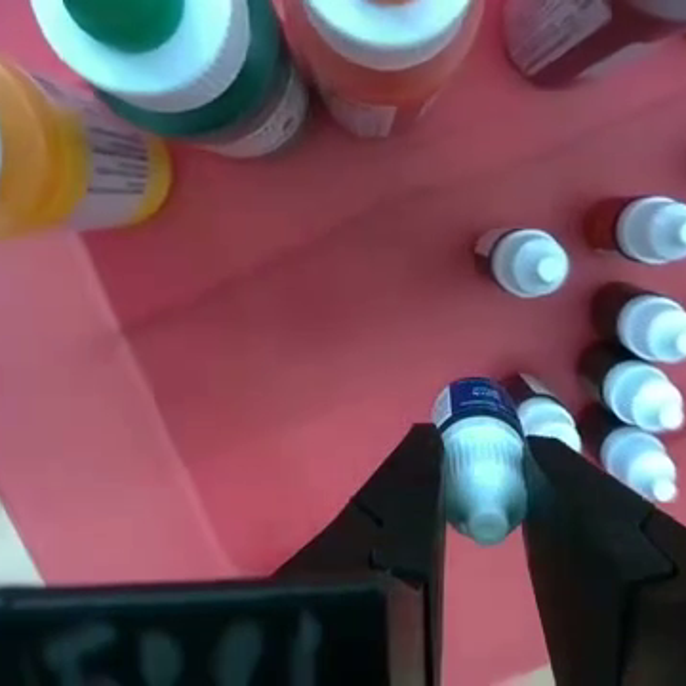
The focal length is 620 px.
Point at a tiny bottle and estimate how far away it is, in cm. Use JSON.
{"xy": [646, 229], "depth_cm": 15.9}
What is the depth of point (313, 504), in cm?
20.9
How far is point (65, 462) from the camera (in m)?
0.149
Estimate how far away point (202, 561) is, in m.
0.204
